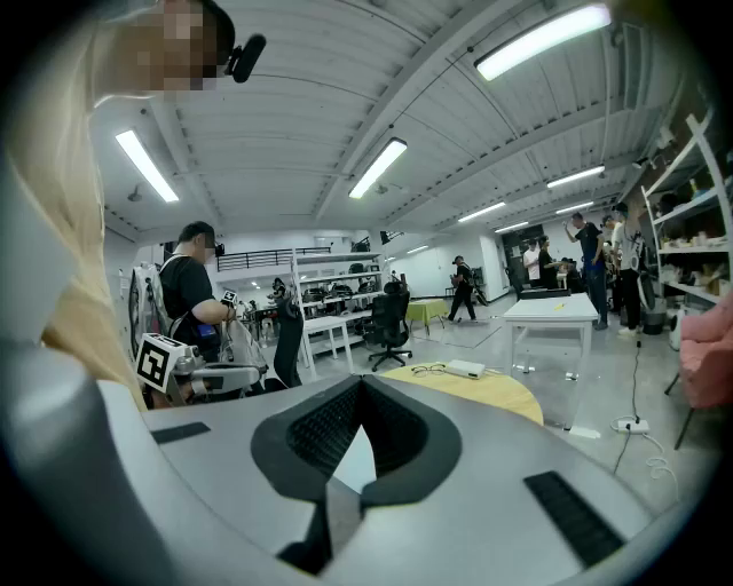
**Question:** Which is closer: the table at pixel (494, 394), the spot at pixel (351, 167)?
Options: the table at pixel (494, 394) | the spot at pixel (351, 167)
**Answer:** the table at pixel (494, 394)

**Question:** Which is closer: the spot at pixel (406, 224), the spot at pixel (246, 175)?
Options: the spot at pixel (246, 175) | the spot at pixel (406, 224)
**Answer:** the spot at pixel (246, 175)

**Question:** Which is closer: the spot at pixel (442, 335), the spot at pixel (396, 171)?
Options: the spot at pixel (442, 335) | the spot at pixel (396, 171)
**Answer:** the spot at pixel (396, 171)

